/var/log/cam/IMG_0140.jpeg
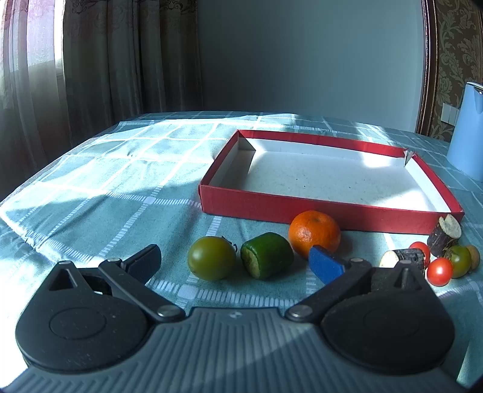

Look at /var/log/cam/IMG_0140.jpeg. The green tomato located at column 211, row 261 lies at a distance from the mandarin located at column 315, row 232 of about 3.2 inches.
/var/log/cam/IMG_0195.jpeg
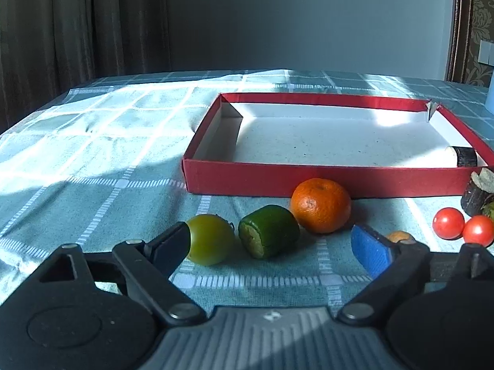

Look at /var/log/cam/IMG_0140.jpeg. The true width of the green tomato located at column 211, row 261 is 1.4 inches.
